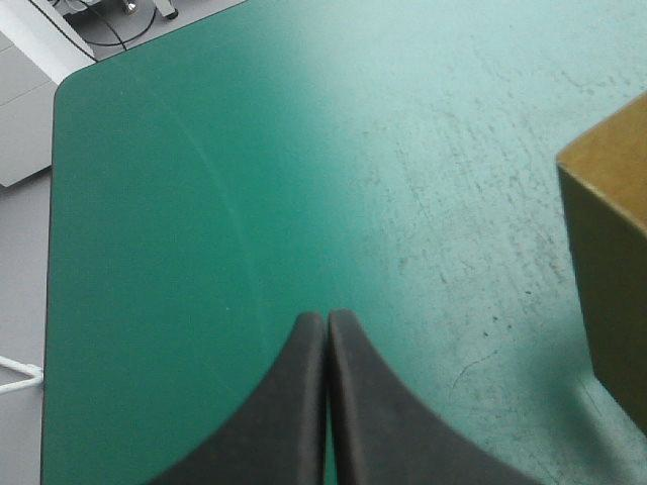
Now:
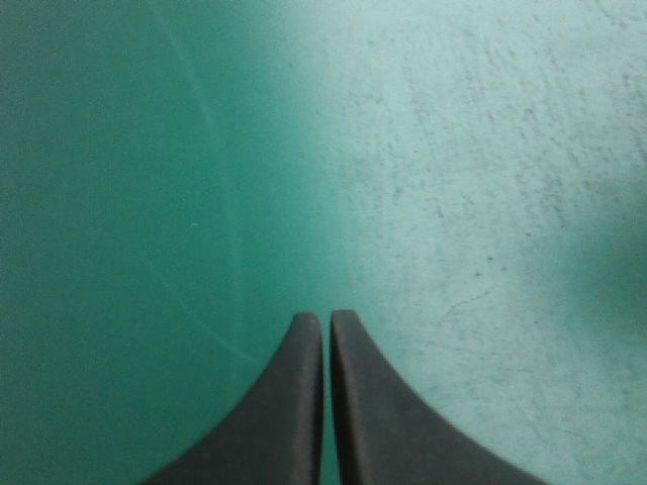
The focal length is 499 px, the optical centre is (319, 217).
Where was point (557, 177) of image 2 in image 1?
[548, 235]
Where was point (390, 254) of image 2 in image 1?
[401, 322]
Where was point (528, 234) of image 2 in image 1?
[527, 292]
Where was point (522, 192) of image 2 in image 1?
[517, 252]
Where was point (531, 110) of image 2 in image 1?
[515, 177]
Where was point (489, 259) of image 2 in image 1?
[495, 318]
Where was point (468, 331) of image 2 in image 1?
[482, 391]
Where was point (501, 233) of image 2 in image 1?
[503, 293]
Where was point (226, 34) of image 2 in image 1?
[240, 139]
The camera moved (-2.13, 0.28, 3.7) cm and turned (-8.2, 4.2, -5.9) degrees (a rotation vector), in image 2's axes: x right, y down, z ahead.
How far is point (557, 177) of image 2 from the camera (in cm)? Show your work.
In image 1: (548, 235)
Lens distortion: small
Without the rotation = (548, 235) rotated by (8.2, -4.2, 5.9) degrees = (506, 185)
Parallax in x = 506 - 557 = -51 px
Pixels from centre = 506 - 319 = 187 px
Depth = (focal length · move right - pixels from centre · move ahead) / parallax = (499 · (-2.13) - 187 · 3.7) / (-51) = (-1062.87 - 691.9) / (-51) = -1754.77 / (-51) = 34.4 cm
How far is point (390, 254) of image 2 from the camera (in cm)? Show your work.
In image 1: (401, 322)
Lens distortion: small
Without the rotation = (401, 322) rotated by (8.2, -4.2, 5.9) degrees = (355, 254)
Parallax in x = 355 - 390 = -35 px
Pixels from centre = 355 - 319 = 36 px
Depth = (focal length · move right - pixels from centre · move ahead) / parallax = (499 · (-2.13) - 36 · 3.7) / (-35) = (-1062.87 - 133.2) / (-35) = -1196.07 / (-35) = 34.2 cm
